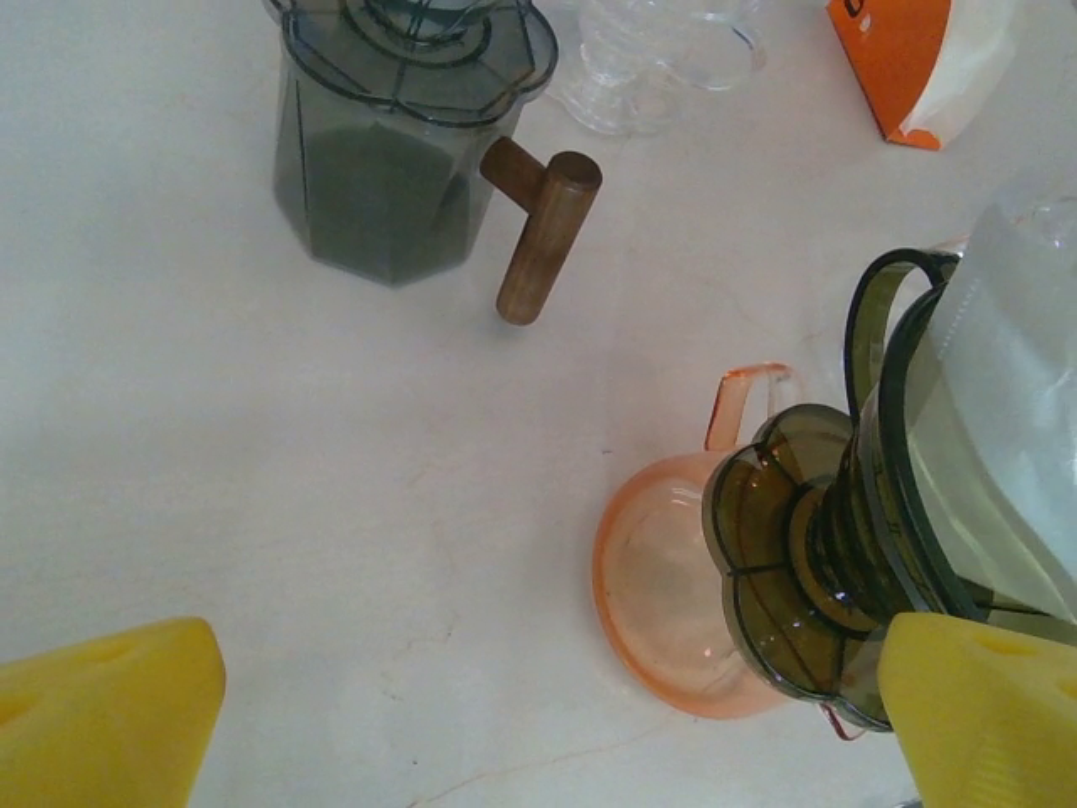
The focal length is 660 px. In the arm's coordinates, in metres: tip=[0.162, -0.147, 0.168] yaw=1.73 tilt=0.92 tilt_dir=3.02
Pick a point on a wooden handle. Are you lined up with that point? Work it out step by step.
Wooden handle: pixel (551, 239)
Where the gripper would land, going straight down: (395, 678)
Error right in the image: about 0.034 m
Error up in the image: about 0.144 m
Image right, in the arm's axes = (cos(yaw), sin(yaw)) = (cos(1.73), sin(1.73)) = (-0.159, 0.987)
Image up, in the arm's axes = (-sin(yaw), cos(yaw)) = (-0.987, -0.159)
Move = error right * image right + error up * image up = 0.034 * (-0.159, 0.987) + 0.144 * (-0.987, -0.159) = (-0.148, 0.011) m
Goal = tip + move = (0.162, -0.147) + (-0.148, 0.011) = (0.014, -0.136) m
Length of the move = sqrt((-0.148)^2 + 0.011^2) = 0.148 m
Lined up (within 0.02 m)? 0.148 >= 0.02, so no
